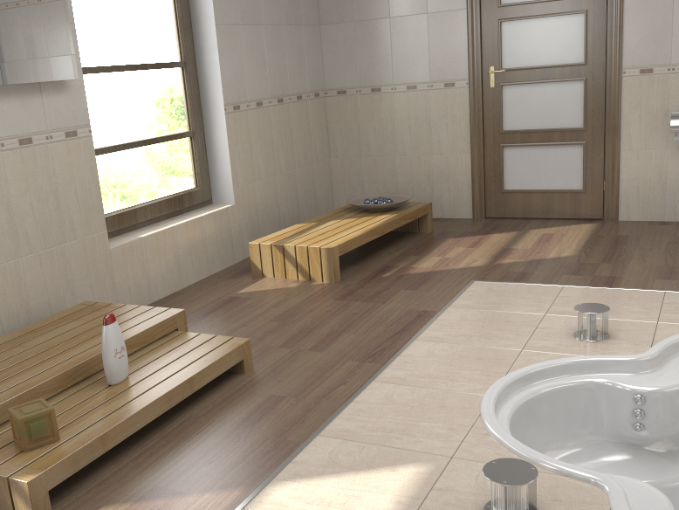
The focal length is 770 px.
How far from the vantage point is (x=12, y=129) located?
356 cm

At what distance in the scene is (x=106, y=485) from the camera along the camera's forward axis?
2477 millimetres

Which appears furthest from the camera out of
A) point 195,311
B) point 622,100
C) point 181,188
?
point 622,100

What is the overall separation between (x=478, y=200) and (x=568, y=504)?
4.06 m

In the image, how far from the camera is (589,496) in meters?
2.26

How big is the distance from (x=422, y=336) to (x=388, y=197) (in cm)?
235

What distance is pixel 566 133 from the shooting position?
18.8 ft

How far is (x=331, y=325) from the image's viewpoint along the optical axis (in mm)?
3896

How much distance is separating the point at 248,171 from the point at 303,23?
55.9 inches

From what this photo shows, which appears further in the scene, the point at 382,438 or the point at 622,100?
the point at 622,100

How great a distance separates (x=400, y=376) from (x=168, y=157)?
96.2 inches

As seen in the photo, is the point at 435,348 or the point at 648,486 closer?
the point at 648,486

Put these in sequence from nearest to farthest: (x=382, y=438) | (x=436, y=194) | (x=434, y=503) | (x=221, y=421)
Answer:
(x=434, y=503)
(x=382, y=438)
(x=221, y=421)
(x=436, y=194)

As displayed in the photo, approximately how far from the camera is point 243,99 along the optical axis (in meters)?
5.34

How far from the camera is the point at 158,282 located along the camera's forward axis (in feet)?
15.0

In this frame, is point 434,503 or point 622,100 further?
point 622,100

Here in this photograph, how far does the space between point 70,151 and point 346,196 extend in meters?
3.05

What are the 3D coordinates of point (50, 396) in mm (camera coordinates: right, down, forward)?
(-1089, 530, 2849)

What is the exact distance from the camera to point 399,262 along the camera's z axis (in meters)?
5.01

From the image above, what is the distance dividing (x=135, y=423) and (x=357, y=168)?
4.11 meters

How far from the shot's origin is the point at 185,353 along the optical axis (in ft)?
10.6

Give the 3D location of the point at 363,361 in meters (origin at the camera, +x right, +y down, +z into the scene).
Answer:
(0.10, 0.47, 3.39)

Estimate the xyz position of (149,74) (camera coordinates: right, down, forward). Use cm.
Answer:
(-116, -110, 472)
